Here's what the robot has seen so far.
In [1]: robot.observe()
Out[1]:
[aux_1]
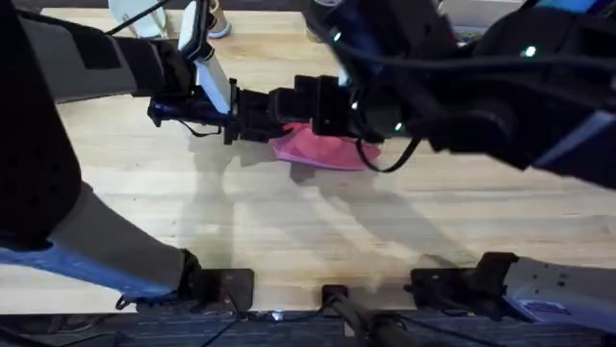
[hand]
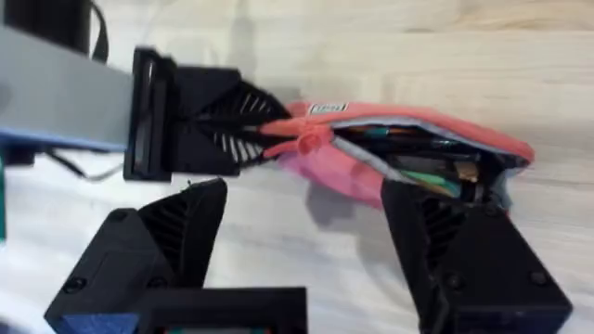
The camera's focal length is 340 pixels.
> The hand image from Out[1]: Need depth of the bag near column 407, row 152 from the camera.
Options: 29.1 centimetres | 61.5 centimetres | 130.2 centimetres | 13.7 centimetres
29.1 centimetres
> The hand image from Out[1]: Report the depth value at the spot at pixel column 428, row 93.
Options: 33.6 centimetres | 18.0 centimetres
33.6 centimetres
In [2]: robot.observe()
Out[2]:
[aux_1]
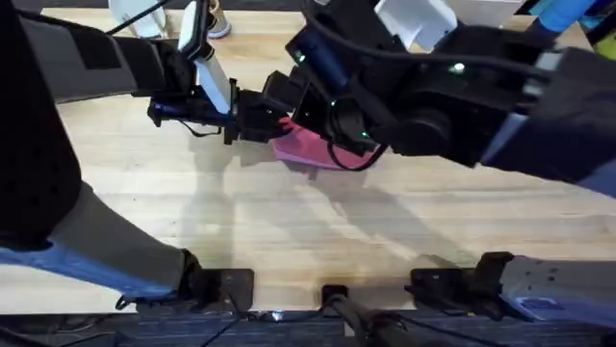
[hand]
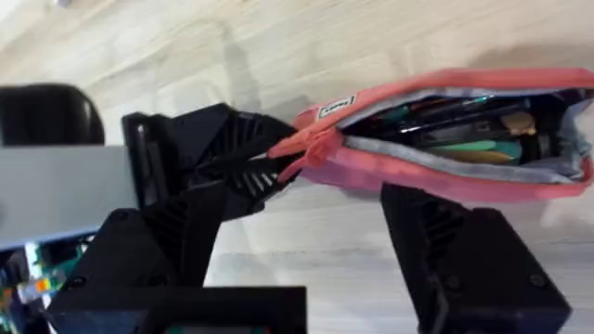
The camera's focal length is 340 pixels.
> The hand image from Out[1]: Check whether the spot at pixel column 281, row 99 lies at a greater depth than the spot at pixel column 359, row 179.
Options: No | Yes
Yes
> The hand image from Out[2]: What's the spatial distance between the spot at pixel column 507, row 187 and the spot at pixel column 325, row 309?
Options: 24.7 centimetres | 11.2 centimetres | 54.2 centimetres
24.7 centimetres
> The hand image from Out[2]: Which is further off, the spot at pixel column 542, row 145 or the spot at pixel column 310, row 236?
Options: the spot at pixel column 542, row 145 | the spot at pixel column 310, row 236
the spot at pixel column 310, row 236
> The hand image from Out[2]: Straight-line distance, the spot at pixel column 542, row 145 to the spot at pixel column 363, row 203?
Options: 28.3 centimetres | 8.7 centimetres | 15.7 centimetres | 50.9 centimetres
15.7 centimetres
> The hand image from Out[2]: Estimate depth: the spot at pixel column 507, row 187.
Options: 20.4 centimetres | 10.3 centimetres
20.4 centimetres
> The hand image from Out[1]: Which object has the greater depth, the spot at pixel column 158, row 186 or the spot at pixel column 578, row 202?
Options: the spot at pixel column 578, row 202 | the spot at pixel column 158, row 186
the spot at pixel column 158, row 186
